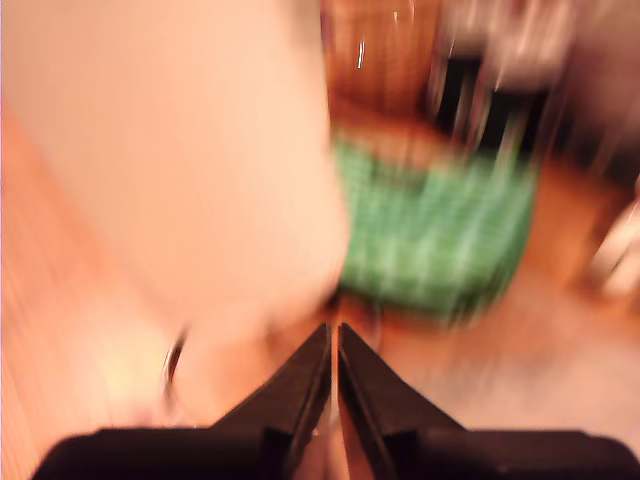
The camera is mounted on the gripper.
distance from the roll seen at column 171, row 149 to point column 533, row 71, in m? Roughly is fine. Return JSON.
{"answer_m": 0.27}
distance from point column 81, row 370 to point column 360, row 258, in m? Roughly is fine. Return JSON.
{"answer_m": 0.20}
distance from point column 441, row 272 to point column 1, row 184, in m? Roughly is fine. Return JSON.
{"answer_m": 0.44}
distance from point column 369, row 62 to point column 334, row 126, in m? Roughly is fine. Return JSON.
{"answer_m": 0.07}
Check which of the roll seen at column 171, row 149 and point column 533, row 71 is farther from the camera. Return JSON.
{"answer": "point column 533, row 71"}
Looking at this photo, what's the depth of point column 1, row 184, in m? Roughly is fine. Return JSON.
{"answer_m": 0.46}
